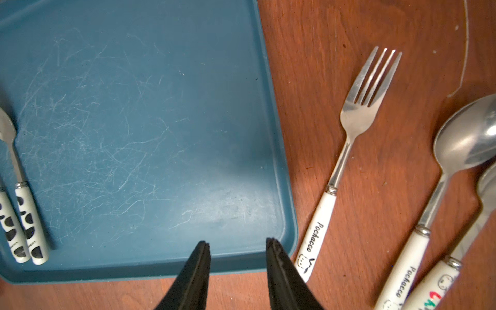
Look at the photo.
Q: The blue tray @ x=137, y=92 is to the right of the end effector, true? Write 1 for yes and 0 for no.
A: 0
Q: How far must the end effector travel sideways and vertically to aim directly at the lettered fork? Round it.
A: 9 cm right, then 6 cm up
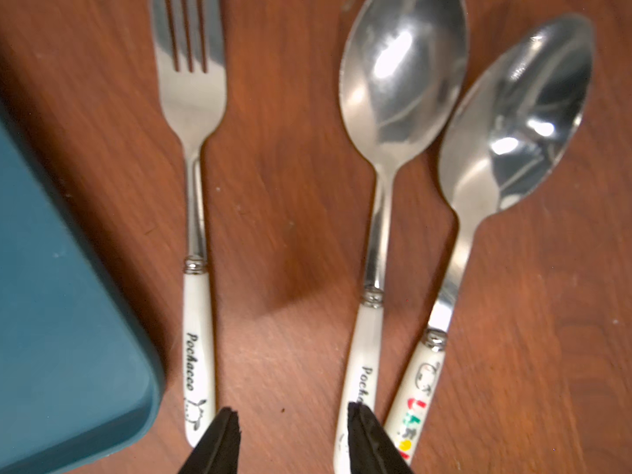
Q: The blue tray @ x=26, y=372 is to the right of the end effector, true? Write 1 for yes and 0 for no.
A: 0
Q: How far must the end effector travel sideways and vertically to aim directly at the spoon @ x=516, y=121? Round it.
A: 6 cm right, then 8 cm up
